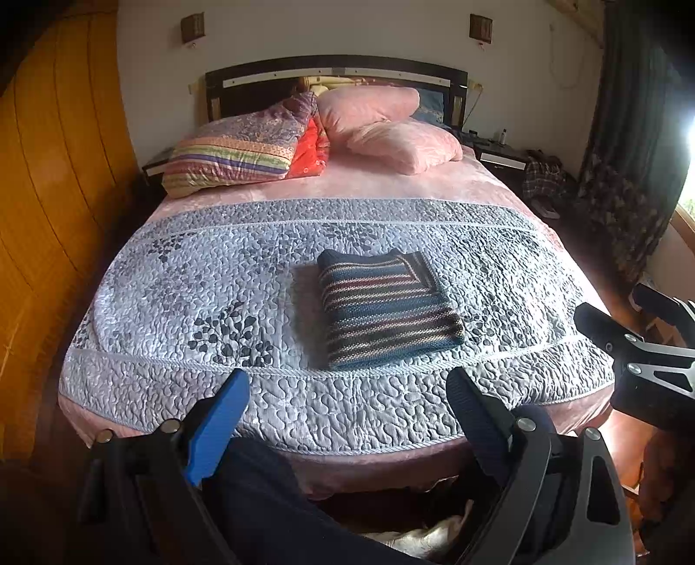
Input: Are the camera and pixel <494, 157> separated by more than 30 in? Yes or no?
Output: Yes
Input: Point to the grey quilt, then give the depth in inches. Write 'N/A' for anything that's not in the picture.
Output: <217, 278>, 24.0 in
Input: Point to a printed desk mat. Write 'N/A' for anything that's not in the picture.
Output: N/A
